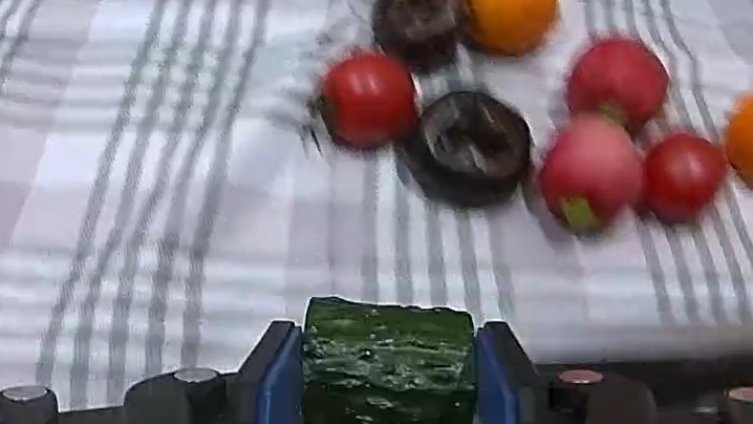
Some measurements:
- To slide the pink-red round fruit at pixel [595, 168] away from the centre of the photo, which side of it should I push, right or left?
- left
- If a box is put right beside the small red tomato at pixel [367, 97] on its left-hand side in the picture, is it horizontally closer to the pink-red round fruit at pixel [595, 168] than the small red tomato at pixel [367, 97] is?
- no
